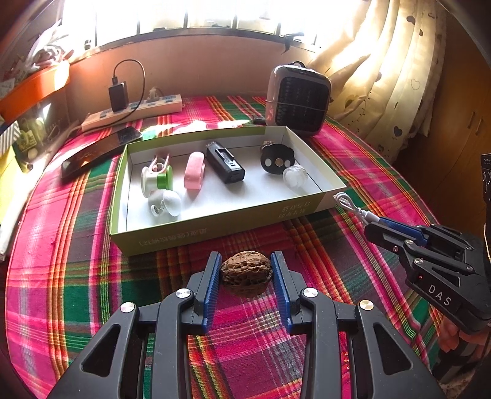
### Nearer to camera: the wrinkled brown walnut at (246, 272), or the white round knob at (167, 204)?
wrinkled brown walnut

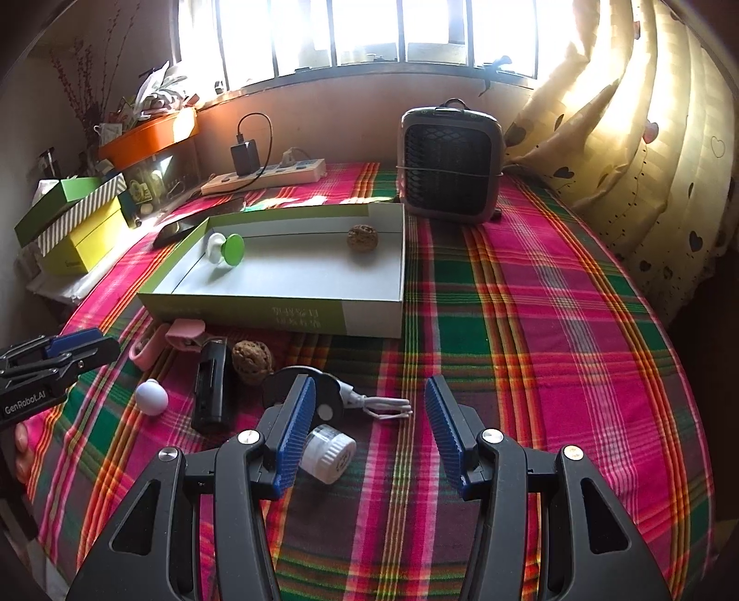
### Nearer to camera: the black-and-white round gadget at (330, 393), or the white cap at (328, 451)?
white cap

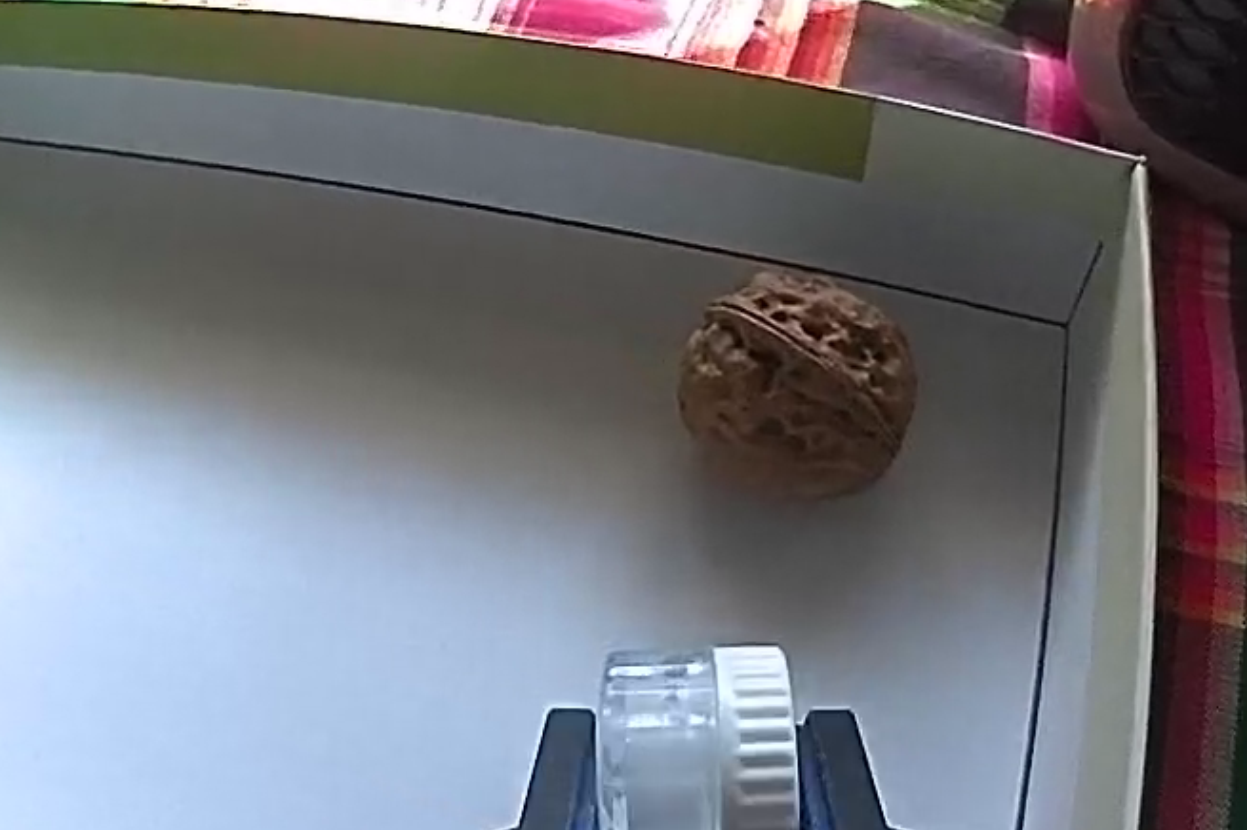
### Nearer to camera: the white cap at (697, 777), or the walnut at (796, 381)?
white cap

